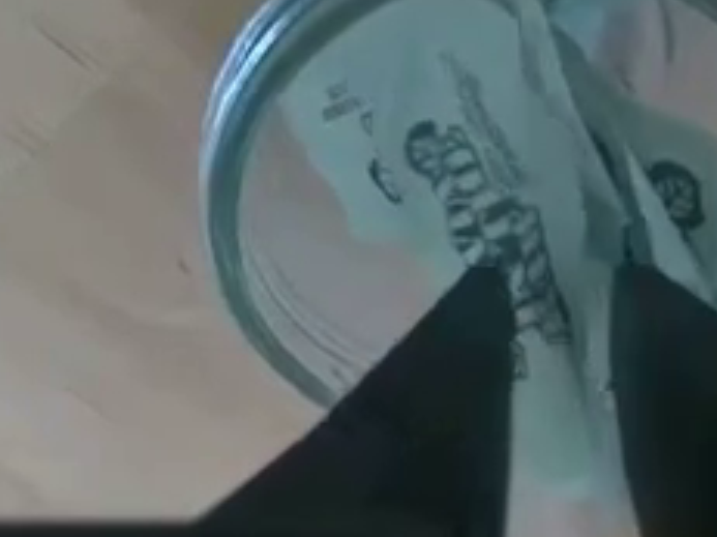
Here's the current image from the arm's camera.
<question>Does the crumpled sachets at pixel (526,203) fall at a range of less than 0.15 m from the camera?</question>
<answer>yes</answer>
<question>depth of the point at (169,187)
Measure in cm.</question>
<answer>16.4</answer>
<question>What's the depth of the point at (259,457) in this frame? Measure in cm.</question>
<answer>20.3</answer>
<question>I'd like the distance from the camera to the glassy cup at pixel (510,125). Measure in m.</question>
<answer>0.107</answer>
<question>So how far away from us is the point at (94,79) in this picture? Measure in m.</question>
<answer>0.152</answer>
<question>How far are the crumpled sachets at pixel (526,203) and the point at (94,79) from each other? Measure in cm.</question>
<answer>7.6</answer>
